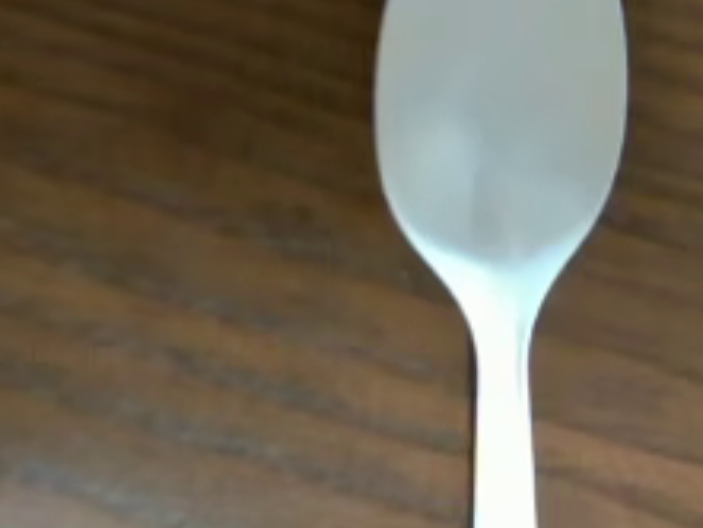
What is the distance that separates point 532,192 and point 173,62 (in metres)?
0.06

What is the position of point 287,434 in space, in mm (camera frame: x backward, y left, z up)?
(-161, 10, -27)

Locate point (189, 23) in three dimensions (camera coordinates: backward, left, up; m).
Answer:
(-0.155, 0.025, 0.036)

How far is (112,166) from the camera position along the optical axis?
6.04 inches

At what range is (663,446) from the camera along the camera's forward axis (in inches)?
6.90

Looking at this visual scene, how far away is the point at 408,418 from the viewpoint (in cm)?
16.5

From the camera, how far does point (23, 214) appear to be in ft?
0.49

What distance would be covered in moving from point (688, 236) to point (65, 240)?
0.324 feet

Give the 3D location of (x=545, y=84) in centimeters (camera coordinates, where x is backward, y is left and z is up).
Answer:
(-15.4, -2.7, 2.5)

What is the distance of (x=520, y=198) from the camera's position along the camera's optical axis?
0.512ft

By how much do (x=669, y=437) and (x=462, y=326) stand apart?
39 millimetres

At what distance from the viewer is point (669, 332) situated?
17.5 cm

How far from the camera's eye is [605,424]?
0.567ft

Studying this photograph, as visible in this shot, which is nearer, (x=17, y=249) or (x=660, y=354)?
(x=17, y=249)

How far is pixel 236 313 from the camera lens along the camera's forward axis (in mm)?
158

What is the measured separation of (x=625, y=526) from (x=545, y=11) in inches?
3.25

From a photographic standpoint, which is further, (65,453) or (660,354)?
(660,354)

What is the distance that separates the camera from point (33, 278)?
0.15 metres

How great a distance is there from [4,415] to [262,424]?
0.04 meters

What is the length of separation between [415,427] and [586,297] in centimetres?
3.4
